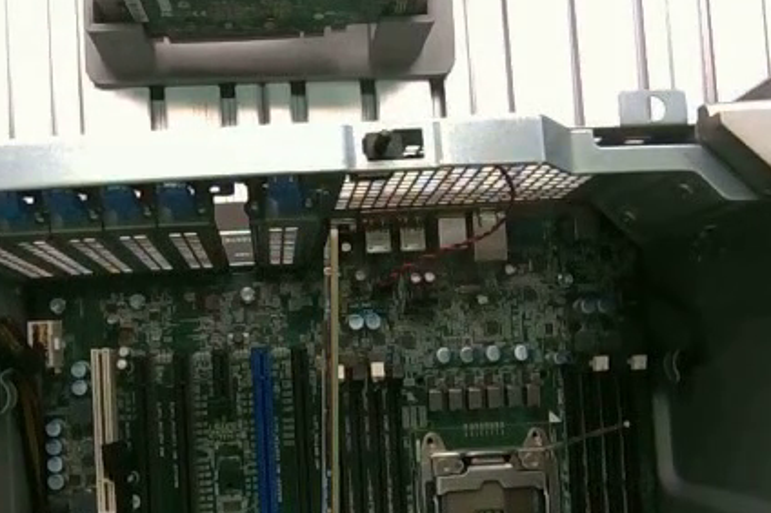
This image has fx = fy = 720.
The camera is 40 cm above the table.
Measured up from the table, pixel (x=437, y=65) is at 0 cm.
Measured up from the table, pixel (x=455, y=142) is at 17 cm.
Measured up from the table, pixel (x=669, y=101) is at 15 cm.
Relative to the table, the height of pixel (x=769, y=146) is 17 cm.
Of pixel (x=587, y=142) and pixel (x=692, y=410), pixel (x=587, y=142) is higher.
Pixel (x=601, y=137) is 15 cm above the table.
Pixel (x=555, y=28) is 0 cm above the table.
